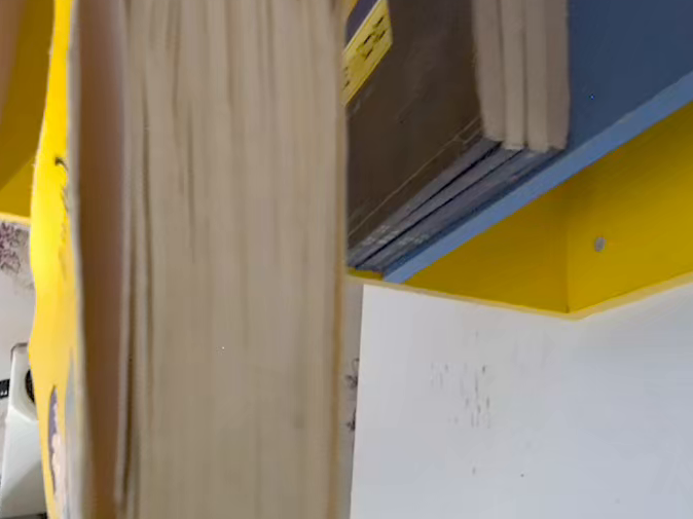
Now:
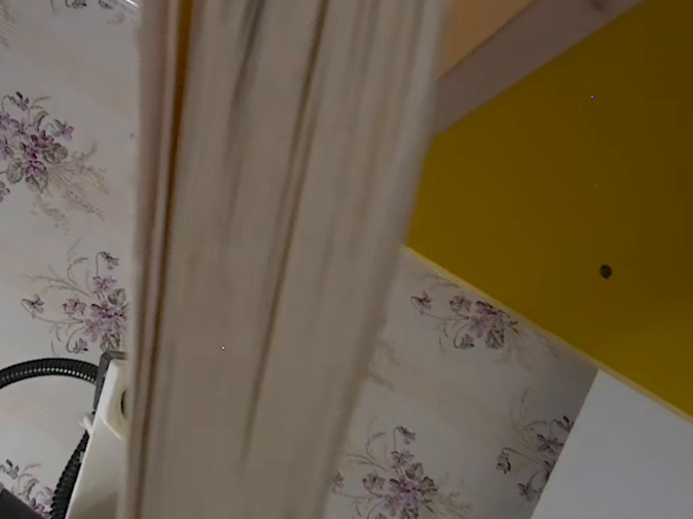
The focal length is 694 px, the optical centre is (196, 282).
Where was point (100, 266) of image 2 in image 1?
out of view
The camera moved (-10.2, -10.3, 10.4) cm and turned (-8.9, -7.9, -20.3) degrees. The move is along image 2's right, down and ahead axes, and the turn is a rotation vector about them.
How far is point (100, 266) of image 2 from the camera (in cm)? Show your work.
Same point in image 1: out of view, so can't triangulate
Estimated depth ≈ 79.1 cm
